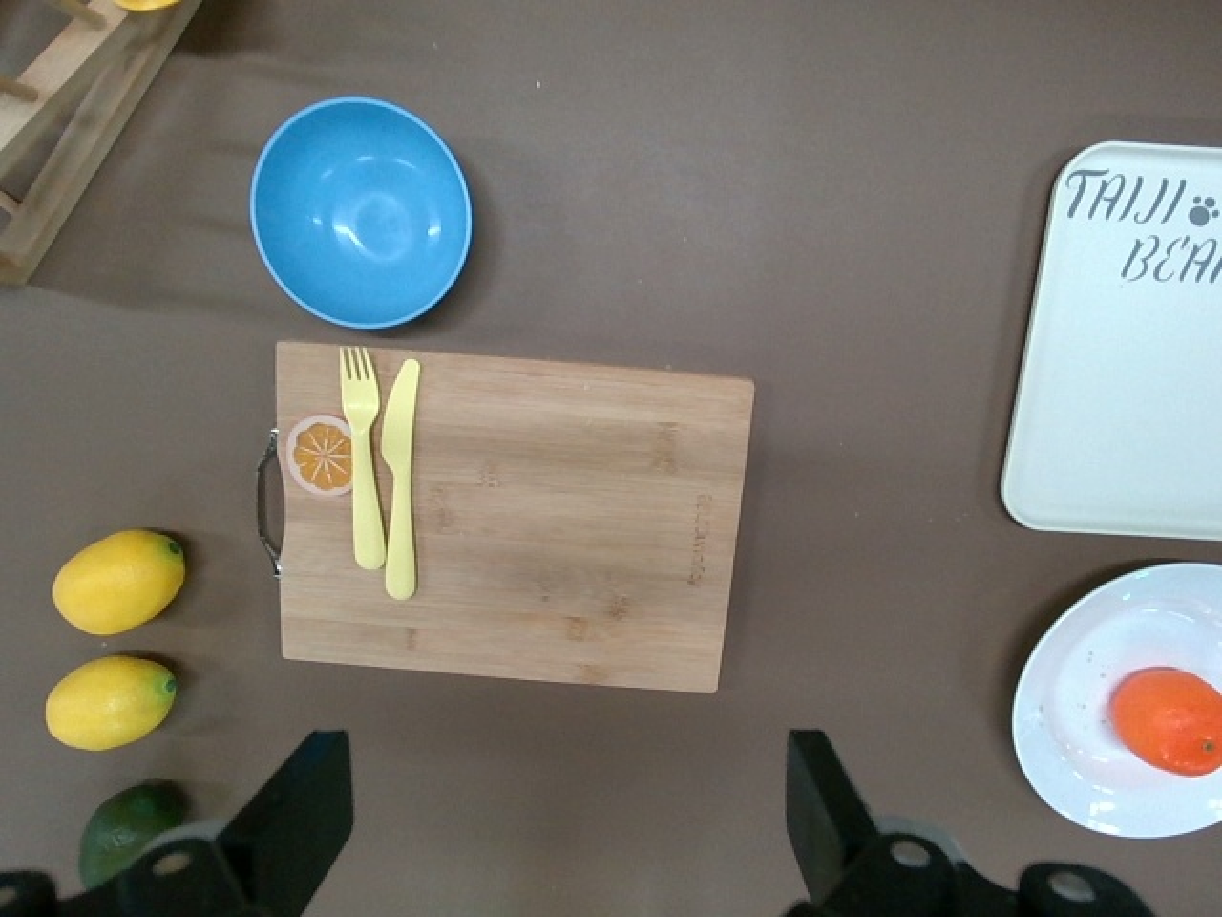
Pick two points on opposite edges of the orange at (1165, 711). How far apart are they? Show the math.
True span ≈ 7.0 cm
Edges: (1165, 669), (1165, 768)
Span in pixels = 768 - 669 = 99 px
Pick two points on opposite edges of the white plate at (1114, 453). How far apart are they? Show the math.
True span ≈ 26.8 cm
Edges: (1112, 142), (1112, 532)
Span in pixels = 532 - 142 = 390 px
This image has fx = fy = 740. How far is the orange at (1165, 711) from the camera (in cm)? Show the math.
Distance from the camera = focal length · true span / span in pixels = 740 · 7.0 / 99 = 52.3 cm
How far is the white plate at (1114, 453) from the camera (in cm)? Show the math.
Distance from the camera = focal length · true span / span in pixels = 740 · 26.8 / 390 = 50.9 cm
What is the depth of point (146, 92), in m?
0.474
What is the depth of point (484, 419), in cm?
51.4
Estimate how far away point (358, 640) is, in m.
0.549
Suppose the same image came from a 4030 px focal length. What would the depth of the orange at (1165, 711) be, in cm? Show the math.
Distance from the camera = focal length · true span / span in pixels = 4030 · 7.0 / 99 = 284.9 cm
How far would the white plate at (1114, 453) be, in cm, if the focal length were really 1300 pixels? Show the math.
Distance from the camera = focal length · true span / span in pixels = 1300 · 26.8 / 390 = 89.3 cm
